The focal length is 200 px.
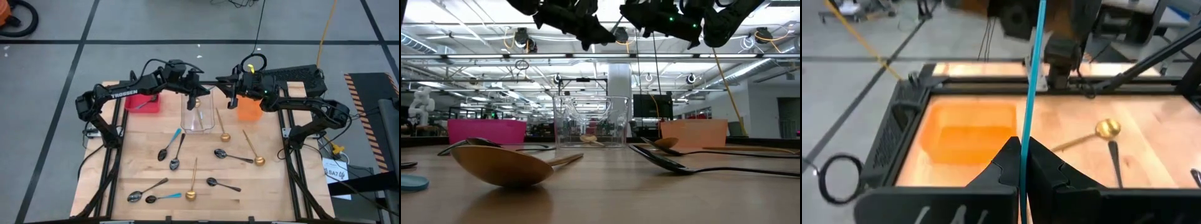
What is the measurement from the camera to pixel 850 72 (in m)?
2.168

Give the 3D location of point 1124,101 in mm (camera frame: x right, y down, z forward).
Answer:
(335, -34, 552)

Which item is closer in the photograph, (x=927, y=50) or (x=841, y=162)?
(x=841, y=162)

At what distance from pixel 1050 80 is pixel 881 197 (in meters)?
0.560

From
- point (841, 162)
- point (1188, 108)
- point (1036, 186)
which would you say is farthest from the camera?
point (841, 162)

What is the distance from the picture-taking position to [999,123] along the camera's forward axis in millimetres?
477

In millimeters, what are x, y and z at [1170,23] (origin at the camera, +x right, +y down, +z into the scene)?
(656, -357, 784)

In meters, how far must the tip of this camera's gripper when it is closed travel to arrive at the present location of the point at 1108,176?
0.358

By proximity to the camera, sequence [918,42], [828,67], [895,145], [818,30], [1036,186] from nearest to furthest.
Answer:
[1036,186], [895,145], [828,67], [918,42], [818,30]

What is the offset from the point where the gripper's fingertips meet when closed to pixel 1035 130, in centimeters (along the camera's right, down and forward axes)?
(6.6, 2.1, 36.6)

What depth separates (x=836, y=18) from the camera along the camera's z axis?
10.853ft

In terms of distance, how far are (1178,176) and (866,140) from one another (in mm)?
1762

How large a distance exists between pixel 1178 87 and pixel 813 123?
7.558ft

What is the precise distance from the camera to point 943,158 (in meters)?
0.414

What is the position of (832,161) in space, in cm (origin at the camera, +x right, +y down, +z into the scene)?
(-89.0, 24.8, 104.0)

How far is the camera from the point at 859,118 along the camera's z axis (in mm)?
1663

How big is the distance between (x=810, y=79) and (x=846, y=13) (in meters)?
1.778

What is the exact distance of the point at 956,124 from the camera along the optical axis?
1.600 ft

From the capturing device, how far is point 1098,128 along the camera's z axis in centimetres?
46.9

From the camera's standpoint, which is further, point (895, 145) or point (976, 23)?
point (976, 23)

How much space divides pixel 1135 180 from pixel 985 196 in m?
0.449

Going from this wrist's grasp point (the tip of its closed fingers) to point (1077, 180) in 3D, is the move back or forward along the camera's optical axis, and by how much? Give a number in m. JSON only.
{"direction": "back", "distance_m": 0.048}

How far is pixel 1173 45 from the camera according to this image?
1.560 feet

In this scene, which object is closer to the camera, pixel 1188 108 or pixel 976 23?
pixel 1188 108

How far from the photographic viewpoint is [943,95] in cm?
55.3

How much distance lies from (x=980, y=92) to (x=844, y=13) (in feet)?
12.977

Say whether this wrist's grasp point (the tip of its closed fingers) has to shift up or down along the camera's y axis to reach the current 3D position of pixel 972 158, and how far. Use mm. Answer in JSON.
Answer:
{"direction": "down", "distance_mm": 72}
